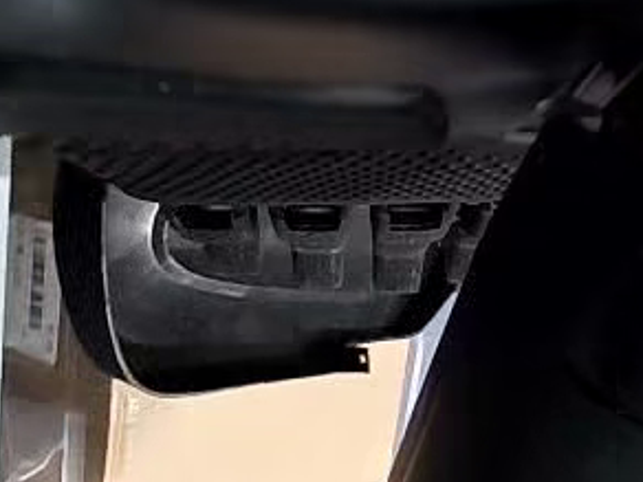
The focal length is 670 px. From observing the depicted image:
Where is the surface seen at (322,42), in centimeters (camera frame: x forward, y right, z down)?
(5.5, 0.0, -1.5)

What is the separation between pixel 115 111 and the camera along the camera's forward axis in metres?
0.065

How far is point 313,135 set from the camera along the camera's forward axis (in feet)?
0.218

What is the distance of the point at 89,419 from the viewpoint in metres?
0.346

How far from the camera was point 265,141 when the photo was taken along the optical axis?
0.070 meters

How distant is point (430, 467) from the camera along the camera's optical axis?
7.2cm

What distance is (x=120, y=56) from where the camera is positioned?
0.058 metres

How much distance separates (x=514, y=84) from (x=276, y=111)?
21mm

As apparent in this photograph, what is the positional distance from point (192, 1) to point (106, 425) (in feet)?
1.075

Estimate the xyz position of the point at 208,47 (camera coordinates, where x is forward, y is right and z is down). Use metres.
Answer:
(0.056, -0.009, -0.015)

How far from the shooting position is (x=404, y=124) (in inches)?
2.49

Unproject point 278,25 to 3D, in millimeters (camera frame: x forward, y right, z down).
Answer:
(54, -3, -16)

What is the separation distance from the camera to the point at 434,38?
54 millimetres

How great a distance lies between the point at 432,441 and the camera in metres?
0.072

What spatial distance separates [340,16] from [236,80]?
11mm
